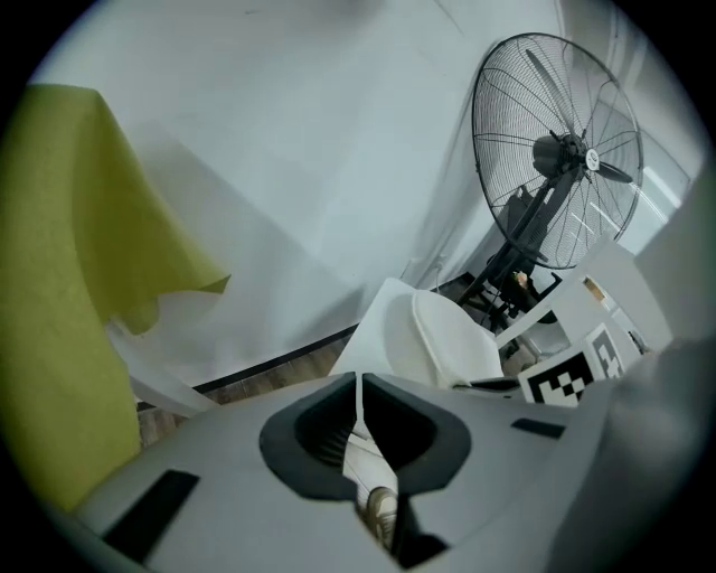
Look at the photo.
* **pixel <473, 309> depth from viewpoint:** 1.315 m
* **pixel <345, 262> distance from viewpoint:** 0.436 m
* **pixel <440, 216> distance from viewpoint:** 0.546 m
* **closest to lens, pixel <359, 289> or pixel <241, 234>:** pixel <241, 234>
* **depth at pixel <320, 202>:** 0.282 m
* **pixel <256, 228> range from camera:** 0.246 m
